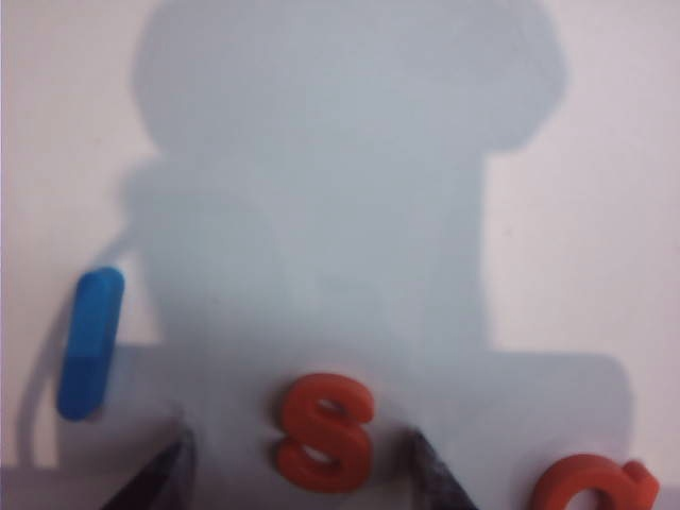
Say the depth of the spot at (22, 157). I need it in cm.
9.6
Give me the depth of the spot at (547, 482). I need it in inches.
3.9
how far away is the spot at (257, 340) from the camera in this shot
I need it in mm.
99
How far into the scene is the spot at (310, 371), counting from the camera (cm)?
9.9
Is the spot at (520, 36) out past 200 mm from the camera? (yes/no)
no
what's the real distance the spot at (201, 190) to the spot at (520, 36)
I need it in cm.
6.7
